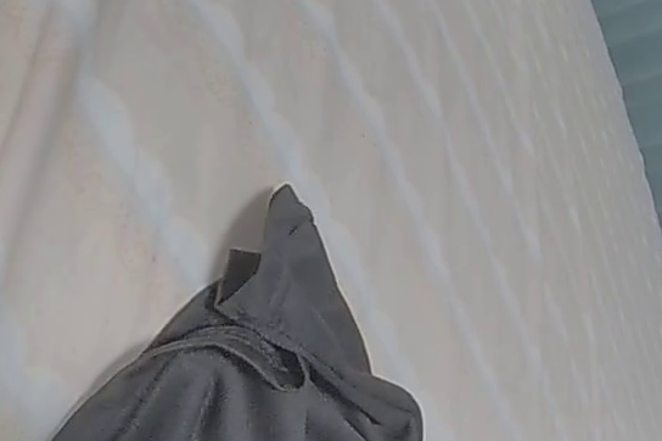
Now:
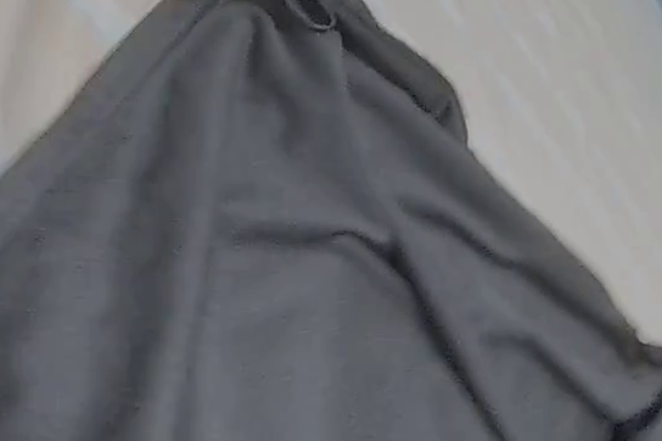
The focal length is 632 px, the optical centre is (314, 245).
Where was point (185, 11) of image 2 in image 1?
[133, 383]
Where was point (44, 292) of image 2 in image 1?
out of view
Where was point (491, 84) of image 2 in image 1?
[457, 341]
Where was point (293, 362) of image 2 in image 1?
out of view
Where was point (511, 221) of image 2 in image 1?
out of view
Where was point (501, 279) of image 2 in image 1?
out of view
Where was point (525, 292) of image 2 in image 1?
out of view
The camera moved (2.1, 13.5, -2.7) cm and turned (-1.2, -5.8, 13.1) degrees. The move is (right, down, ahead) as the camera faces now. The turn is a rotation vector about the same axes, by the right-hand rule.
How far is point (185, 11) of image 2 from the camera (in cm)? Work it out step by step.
In image 1: (133, 383)
Lens distortion: too large to triangulate
Estimated depth ≈ 22.3 cm
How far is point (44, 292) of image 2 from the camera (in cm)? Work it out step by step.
In image 1: out of view, so can't triangulate
Estimated depth ≈ 15.7 cm
